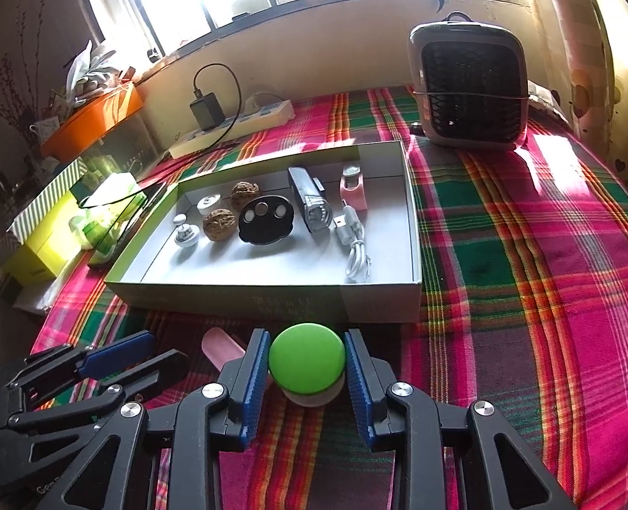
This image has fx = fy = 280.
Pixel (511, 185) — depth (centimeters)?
19.5
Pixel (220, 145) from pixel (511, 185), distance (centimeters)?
44.7
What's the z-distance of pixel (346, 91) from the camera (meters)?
0.489
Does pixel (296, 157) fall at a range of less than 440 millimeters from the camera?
Yep.
